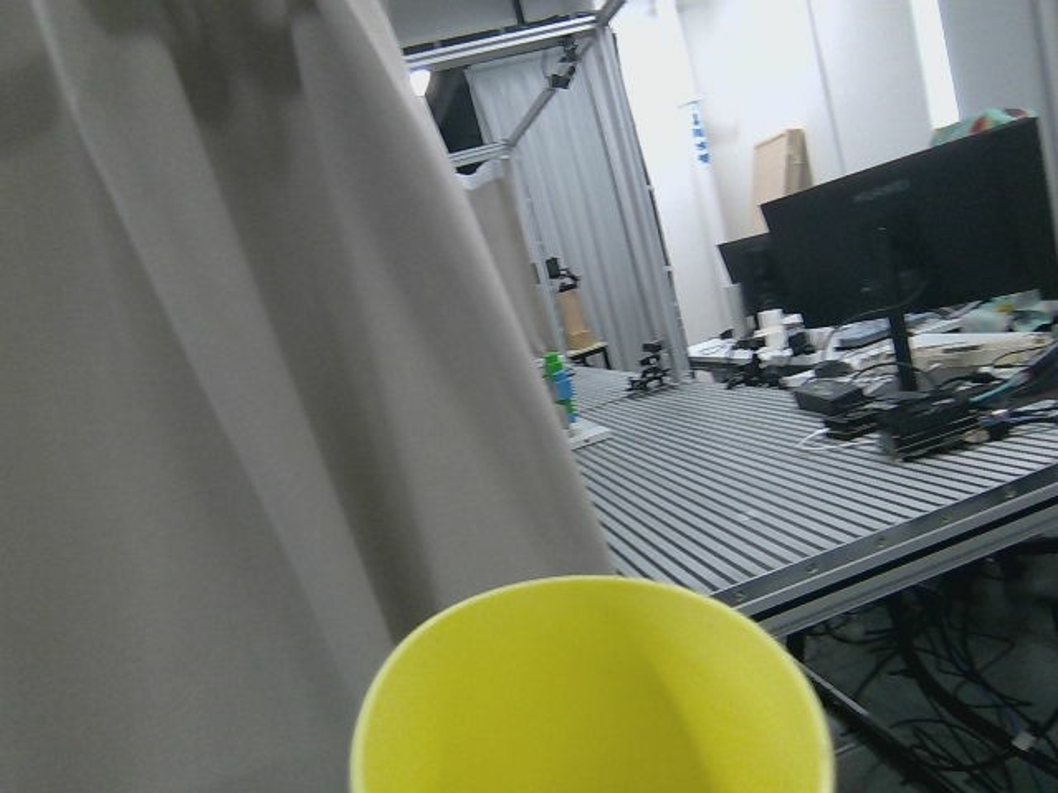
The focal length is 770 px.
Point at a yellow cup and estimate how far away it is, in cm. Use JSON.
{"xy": [582, 684], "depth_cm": 14.5}
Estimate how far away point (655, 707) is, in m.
0.142
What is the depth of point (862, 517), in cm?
81.4
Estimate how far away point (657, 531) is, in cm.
94.6
